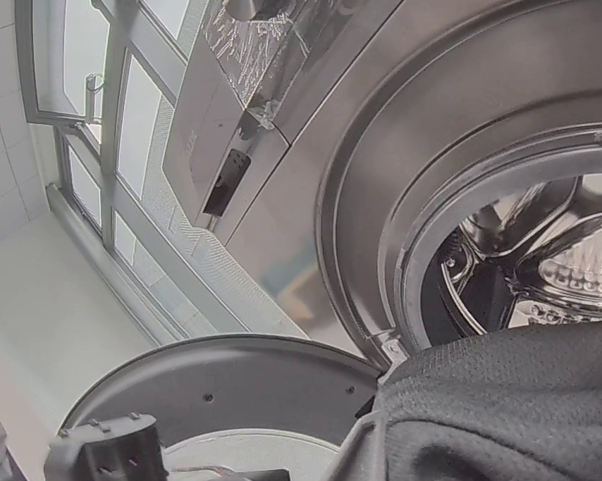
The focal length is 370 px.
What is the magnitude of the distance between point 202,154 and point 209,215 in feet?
0.27

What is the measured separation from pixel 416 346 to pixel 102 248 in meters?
4.10

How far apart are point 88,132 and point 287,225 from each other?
117.89 inches

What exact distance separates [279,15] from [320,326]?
301mm

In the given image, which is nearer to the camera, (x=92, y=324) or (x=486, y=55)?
(x=486, y=55)

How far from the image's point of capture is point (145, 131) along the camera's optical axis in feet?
6.67

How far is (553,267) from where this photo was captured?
477 millimetres

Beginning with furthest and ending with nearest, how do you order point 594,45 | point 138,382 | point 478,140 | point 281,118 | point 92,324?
point 92,324
point 138,382
point 281,118
point 478,140
point 594,45

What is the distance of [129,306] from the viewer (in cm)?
369.1

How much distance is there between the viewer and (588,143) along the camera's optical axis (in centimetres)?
12.9

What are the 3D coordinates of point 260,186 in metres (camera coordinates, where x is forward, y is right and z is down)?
(0.305, -0.034, -0.044)

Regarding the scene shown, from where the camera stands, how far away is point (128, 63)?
177.3 centimetres

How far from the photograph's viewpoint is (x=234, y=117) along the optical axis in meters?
0.26

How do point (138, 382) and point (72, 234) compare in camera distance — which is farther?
point (72, 234)

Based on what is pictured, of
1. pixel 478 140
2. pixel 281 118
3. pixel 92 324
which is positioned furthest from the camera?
pixel 92 324

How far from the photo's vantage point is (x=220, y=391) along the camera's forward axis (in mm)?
315

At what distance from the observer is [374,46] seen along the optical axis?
17.0 centimetres

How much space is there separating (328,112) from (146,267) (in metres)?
3.67

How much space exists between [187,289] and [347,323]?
8.181 ft

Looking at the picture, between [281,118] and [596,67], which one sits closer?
[596,67]

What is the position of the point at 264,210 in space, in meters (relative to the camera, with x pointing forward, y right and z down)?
(0.324, -0.032, -0.026)

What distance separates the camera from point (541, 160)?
0.15m

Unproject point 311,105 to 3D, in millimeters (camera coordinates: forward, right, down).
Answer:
(220, 4, -83)
